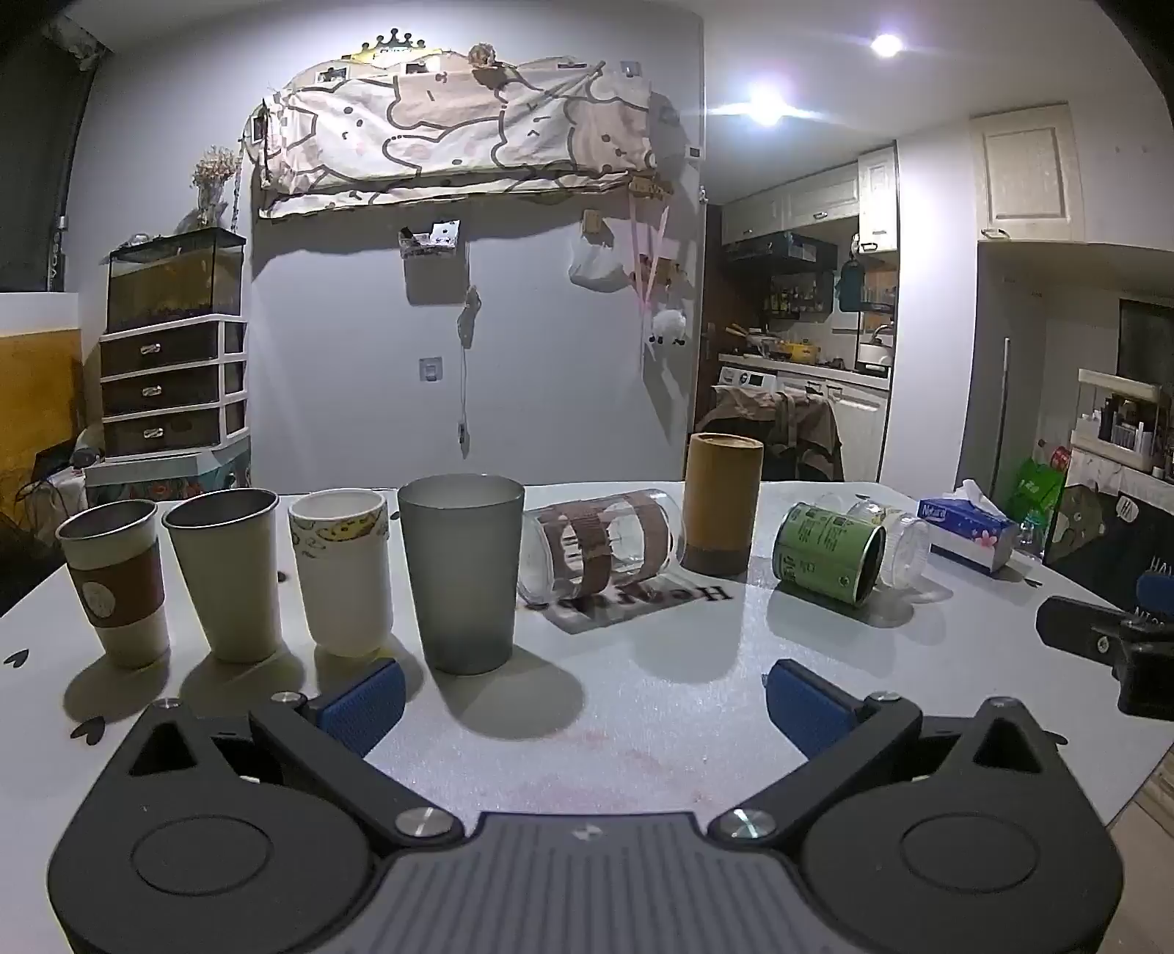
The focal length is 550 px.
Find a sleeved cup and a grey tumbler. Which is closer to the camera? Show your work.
Sleeved cup: pixel (114, 580), depth ≈ 25.5 cm
Grey tumbler: pixel (464, 569), depth ≈ 30.6 cm
Comparison: 25.5 < 30.6
Closer to the camera: sleeved cup
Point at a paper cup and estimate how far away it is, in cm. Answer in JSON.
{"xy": [343, 569], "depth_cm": 30.5}
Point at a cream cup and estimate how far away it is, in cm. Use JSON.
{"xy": [232, 573], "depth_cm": 28.6}
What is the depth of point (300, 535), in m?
0.295
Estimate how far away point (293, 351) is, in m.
1.122
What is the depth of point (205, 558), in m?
0.274
